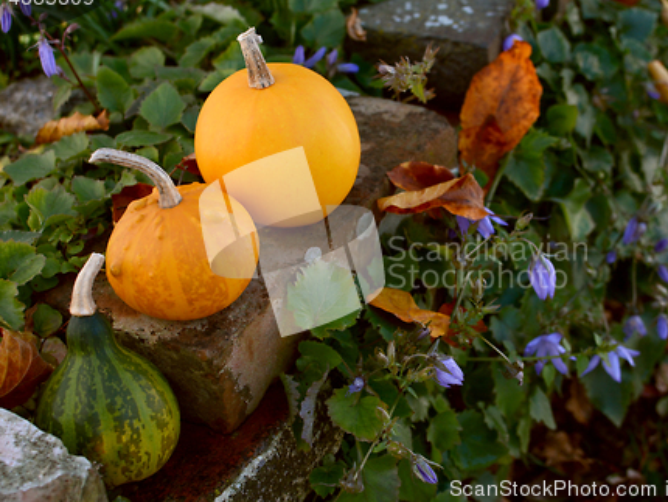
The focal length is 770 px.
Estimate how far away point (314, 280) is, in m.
0.413
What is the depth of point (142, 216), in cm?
39.6
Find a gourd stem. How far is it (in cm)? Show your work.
Position in the image: (146, 168)
Edge pixels: (101, 148), (182, 198)
Apparent span = √((182 - 101)² + (198 - 148)²) = 95 px
True span ≈ 4.8 cm
Distance from the camera = focal length · true span / apparent span = 770 · 4.8 / 95 = 38.9 cm
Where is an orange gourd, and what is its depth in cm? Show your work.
Position in the image: (274, 131)
Edge pixels: (238, 38), (328, 212)
Apparent span = √((328 - 238)² + (212 - 38)²) = 196 px
True span ≈ 10.7 cm
Distance from the camera = focal length · true span / apparent span = 770 · 10.7 / 196 = 42.0 cm
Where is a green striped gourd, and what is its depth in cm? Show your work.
Position in the image: (107, 397)
Edge pixels: (76, 278), (139, 477)
Apparent span = √((139 - 76)² + (477 - 278)²) = 209 px
True span ≈ 10.4 cm
Distance from the camera = focal length · true span / apparent span = 770 · 10.4 / 209 = 38.3 cm
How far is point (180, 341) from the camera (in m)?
0.405
